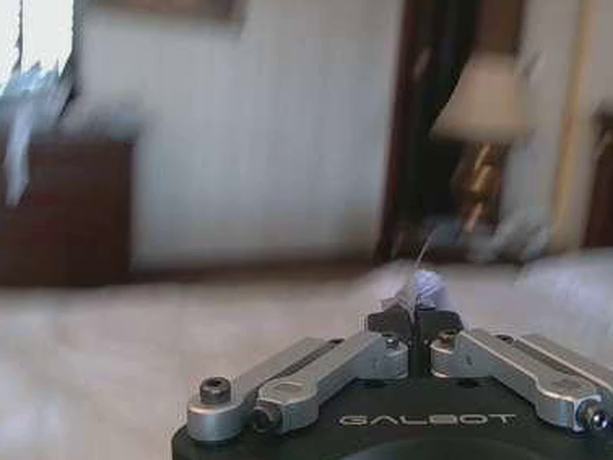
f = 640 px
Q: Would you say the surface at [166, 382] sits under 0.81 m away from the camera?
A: No.
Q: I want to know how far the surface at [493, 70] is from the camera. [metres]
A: It's 2.59 m away.
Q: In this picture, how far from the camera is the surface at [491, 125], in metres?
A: The depth is 2.57 m.
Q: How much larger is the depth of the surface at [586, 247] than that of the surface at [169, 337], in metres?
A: Just about 0.90 m.
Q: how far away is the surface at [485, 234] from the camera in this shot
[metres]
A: About 2.68 m.
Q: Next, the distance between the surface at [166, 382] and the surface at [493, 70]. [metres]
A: That's roughly 1.91 m.
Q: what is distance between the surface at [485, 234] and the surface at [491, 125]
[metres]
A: Estimated: 0.47 m.
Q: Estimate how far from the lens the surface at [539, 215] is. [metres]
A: Maybe 2.68 m.
